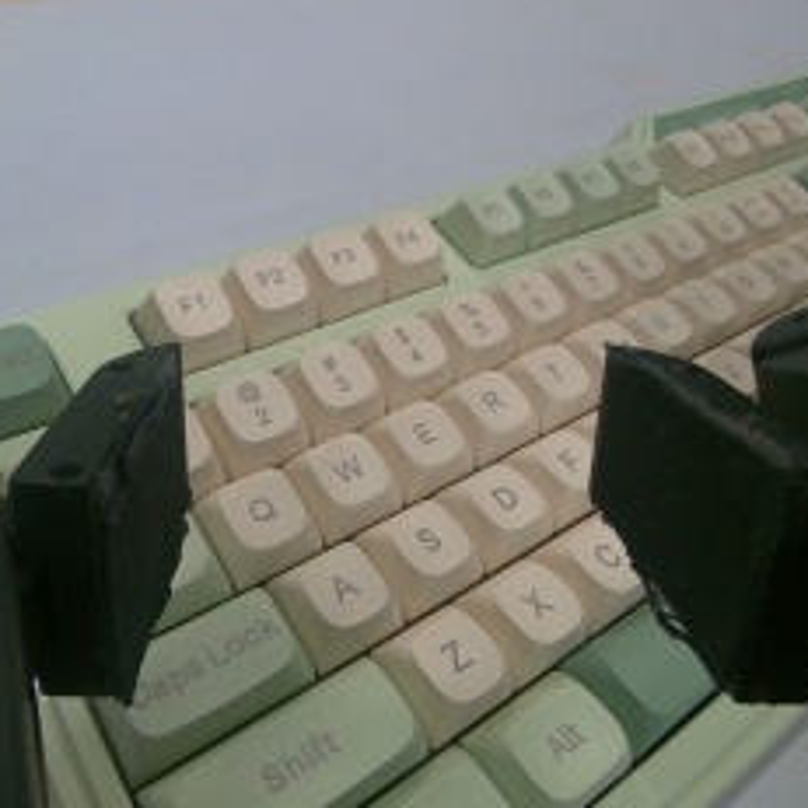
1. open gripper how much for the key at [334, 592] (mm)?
About 17 mm
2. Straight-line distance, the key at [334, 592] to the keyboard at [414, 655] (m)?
About 0.016 m
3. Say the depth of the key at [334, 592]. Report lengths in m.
About 0.126 m
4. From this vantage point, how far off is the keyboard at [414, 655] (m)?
About 0.122 m
